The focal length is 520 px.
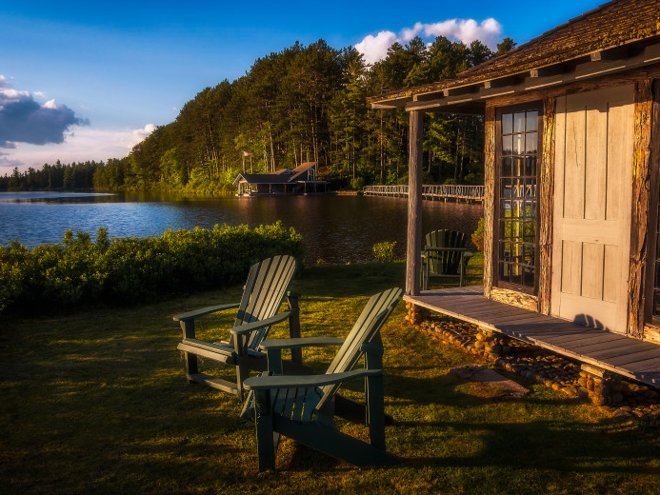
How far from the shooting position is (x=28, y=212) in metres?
52.1

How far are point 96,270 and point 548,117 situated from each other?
22.4 ft

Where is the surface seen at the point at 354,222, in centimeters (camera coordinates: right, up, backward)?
(158, 160, -3297)

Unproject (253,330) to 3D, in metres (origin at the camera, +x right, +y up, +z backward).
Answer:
(-0.61, -0.67, -4.21)

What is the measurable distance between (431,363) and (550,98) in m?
3.17

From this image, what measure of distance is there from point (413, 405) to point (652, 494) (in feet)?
5.99

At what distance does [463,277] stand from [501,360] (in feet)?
7.72

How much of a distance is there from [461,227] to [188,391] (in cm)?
2504

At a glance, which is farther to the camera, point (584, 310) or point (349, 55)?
point (349, 55)

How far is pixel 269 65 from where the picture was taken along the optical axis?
7691 cm

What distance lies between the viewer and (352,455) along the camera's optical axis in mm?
3226

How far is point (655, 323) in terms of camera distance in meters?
4.65

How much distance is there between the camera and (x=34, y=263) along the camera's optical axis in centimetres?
806

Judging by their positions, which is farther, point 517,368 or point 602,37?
point 517,368

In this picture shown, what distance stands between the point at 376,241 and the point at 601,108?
65.0 ft

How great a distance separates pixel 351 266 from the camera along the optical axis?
40.3ft

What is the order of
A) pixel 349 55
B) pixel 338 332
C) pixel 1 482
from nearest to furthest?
pixel 1 482, pixel 338 332, pixel 349 55

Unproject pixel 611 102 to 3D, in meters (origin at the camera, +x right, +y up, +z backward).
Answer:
(2.73, 1.41, -4.95)

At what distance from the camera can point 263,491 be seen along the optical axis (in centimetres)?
313

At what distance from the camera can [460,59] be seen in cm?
6088

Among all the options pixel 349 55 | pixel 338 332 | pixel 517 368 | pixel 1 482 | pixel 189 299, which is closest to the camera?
pixel 1 482

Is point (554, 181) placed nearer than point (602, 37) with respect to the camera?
No

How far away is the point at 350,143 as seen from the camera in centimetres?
6195
